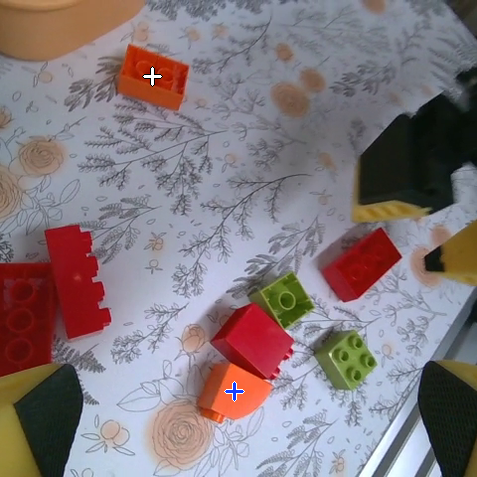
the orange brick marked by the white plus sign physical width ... 0.049 m.
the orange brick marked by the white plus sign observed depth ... 0.291 m.
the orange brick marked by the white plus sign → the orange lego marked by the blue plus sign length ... 0.231 m.
